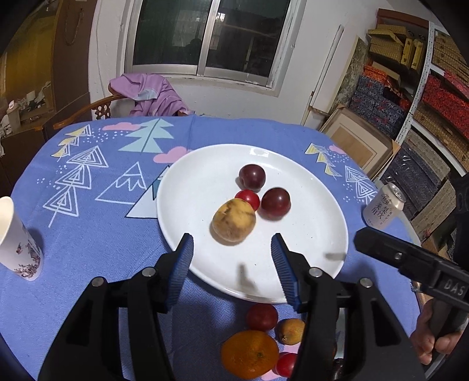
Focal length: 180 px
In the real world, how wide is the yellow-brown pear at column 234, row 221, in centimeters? approximately 4.1 centimeters
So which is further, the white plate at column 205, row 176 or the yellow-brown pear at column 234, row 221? the white plate
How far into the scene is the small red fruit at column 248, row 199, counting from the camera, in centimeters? approximately 21.5 centimeters
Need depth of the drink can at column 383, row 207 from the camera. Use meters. approximately 0.244 meters
